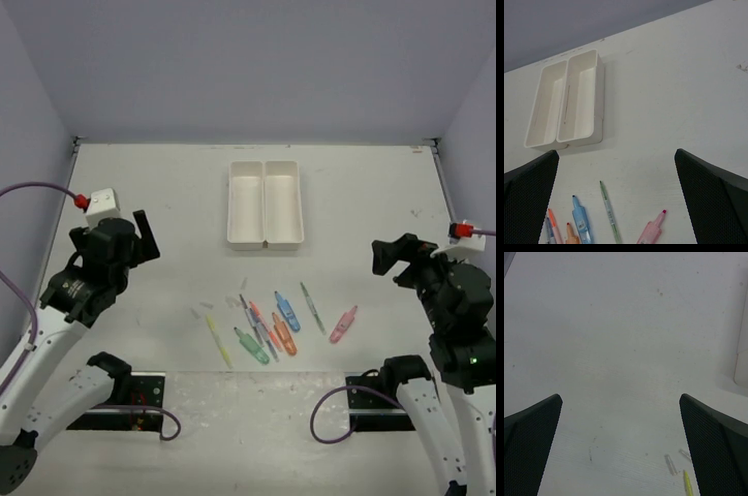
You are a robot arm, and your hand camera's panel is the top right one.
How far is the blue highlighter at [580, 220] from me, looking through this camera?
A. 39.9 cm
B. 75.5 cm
A. 39.9 cm
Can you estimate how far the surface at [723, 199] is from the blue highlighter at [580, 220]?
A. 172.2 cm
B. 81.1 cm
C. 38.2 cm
C. 38.2 cm
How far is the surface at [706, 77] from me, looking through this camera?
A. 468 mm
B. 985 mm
A. 468 mm
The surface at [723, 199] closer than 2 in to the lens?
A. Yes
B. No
B. No
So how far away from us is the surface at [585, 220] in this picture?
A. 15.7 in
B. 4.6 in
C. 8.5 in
A. 15.7 in
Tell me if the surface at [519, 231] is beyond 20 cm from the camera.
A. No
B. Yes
A. No
